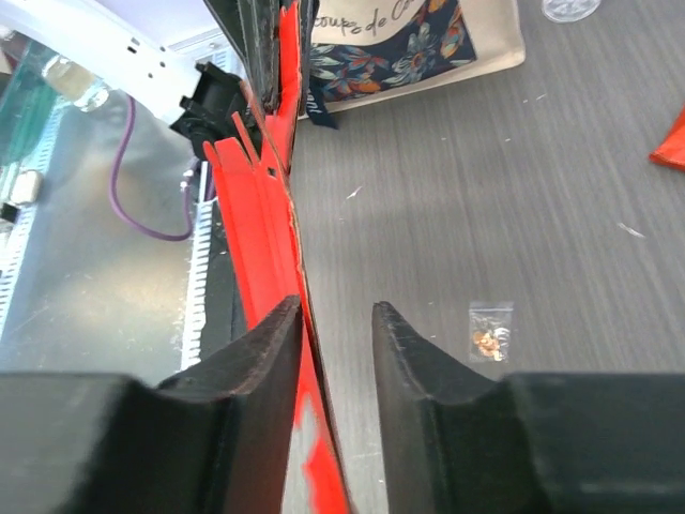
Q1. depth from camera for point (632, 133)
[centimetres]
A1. Roughly 43.0 centimetres from the viewpoint.

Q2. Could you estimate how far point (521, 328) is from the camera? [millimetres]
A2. Approximately 398 millimetres.

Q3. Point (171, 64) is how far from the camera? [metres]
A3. Somewhere near 0.423 metres.

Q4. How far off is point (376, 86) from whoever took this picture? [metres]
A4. 0.498 metres or so.

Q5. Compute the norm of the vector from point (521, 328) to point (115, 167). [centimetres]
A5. Looks like 64.9 centimetres.

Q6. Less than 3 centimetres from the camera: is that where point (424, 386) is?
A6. no

